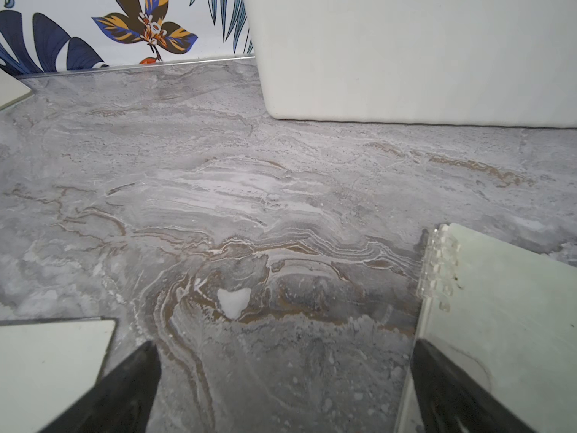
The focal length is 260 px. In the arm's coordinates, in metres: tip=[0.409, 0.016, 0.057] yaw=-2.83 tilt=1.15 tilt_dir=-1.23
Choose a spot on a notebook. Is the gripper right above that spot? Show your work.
Notebook: at (554, 334)
Where the gripper would land: (295, 379)
Error right in the picture ≈ 0.139 m
Error up in the picture ≈ 0.019 m
Picture right, in the arm's axes = (cos(yaw), sin(yaw)) = (cos(-2.83), sin(-2.83)) = (-0.952, -0.307)
Picture up, in the arm's axes = (-sin(yaw), cos(yaw)) = (0.307, -0.952)
Move = error right × picture right + error up × picture up = 0.139 × (-0.952, -0.307) + 0.019 × (0.307, -0.952) = (-0.126, -0.061) m
New position = tip + move = (0.409, 0.016) + (-0.126, -0.061) = (0.283, -0.045) m
Distance to move = √((-0.126)² + (-0.061)²) = 0.140 m
Lined up (within 0.02 m)? 0.140 ≥ 0.02, so no
